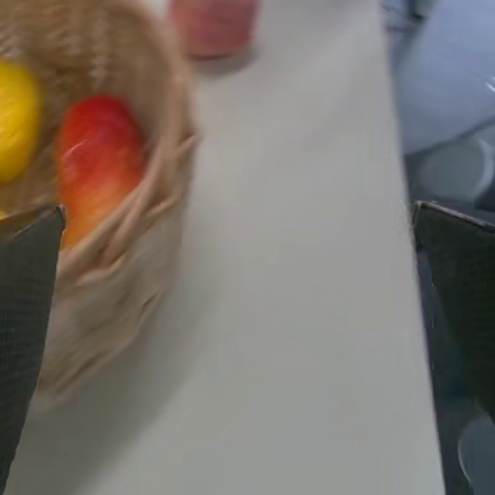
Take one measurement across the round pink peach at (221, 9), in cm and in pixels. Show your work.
Actual size ≈ 6.0 cm
Endpoints: (170, 9), (256, 9)
Size in pixels = 256 − 170 = 86 px
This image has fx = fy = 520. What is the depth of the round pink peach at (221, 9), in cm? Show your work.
Distance from the camera = focal length × actual size ÷ size in pixels = 520 × 6.0 ÷ 86 = 36.3 cm
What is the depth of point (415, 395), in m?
0.239
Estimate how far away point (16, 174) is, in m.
0.267
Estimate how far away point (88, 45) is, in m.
0.281
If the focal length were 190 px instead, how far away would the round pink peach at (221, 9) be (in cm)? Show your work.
Distance from the camera = focal length × actual size ÷ size in pixels = 190 × 6.0 ÷ 86 = 13.3 cm
